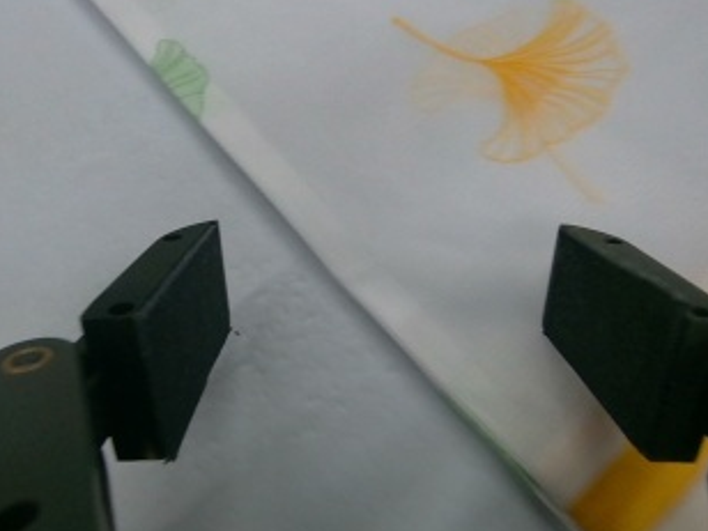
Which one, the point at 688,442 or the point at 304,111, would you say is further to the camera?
the point at 304,111

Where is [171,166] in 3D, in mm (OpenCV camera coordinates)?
(-47, -25, 129)

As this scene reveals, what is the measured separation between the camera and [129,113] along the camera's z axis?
0.442 feet

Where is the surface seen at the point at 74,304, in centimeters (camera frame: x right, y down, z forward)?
(-6.6, 0.9, 11.7)

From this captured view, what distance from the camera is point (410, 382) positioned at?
0.350 ft

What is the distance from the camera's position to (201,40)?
14.2 cm

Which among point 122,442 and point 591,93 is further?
point 591,93

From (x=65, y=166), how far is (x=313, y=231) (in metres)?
0.069

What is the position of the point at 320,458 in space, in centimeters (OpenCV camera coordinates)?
(-0.7, 4.0, 10.2)

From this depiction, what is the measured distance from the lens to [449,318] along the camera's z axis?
0.364 feet

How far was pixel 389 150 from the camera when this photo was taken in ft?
0.415

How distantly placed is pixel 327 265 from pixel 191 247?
0.039m

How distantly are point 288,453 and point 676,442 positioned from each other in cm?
7.0

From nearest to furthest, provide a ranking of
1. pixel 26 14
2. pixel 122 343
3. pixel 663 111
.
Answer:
pixel 122 343 → pixel 663 111 → pixel 26 14

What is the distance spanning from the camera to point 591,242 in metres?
0.089

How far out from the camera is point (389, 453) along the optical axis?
0.102 metres

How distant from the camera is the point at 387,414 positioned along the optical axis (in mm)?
105

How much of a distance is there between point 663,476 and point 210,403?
9.2 cm

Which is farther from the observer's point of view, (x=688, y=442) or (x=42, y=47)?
(x=42, y=47)

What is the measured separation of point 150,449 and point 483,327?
7.1 cm

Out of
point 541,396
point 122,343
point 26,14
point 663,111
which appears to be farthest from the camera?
point 26,14

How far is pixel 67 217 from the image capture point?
0.125 metres

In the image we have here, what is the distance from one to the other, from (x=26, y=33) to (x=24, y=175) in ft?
0.162
